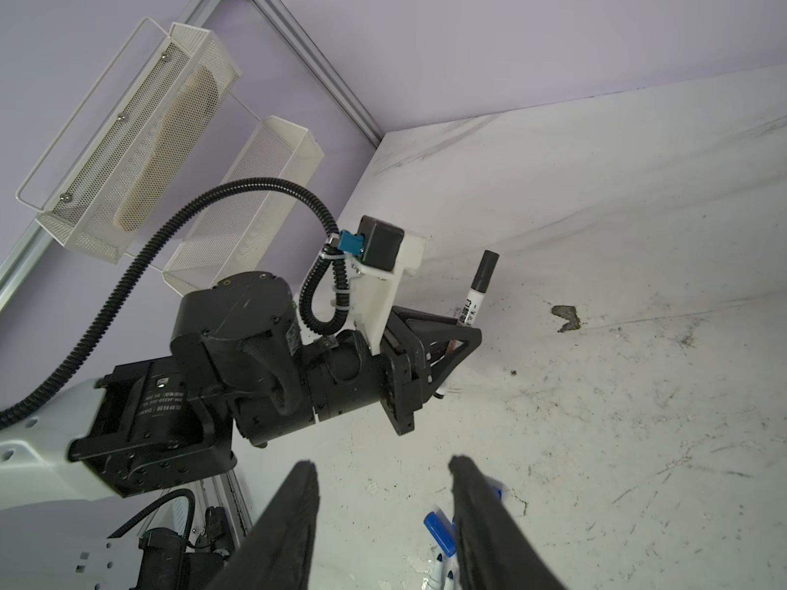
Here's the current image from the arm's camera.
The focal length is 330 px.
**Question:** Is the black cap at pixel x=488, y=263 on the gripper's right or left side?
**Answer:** right

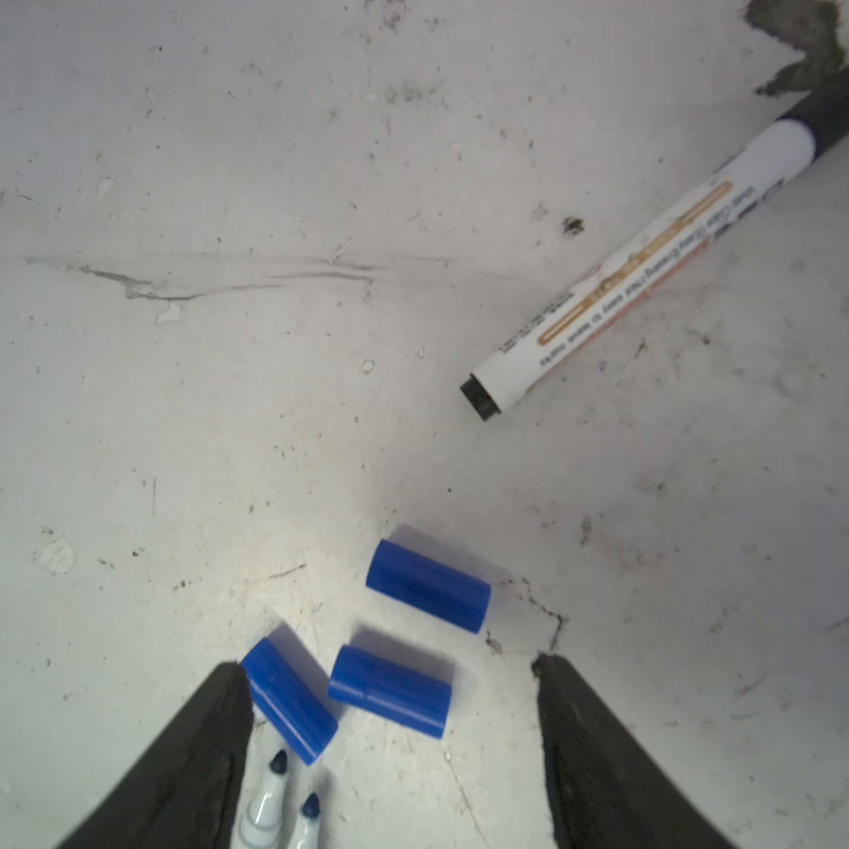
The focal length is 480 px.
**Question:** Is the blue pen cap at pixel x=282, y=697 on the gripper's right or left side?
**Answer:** left

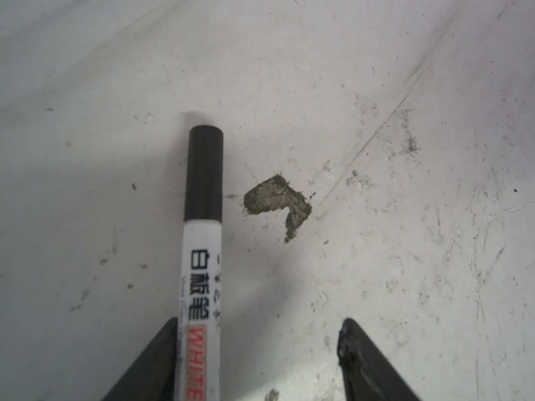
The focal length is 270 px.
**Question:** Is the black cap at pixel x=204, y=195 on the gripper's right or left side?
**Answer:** left

